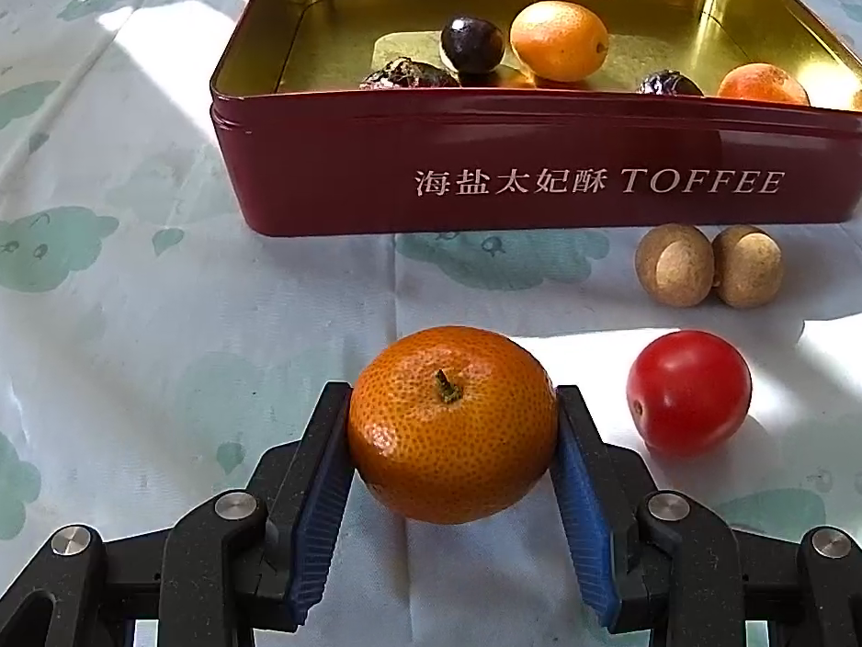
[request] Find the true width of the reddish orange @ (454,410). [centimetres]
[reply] 3.8 cm
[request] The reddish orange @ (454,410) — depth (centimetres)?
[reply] 9.5 cm
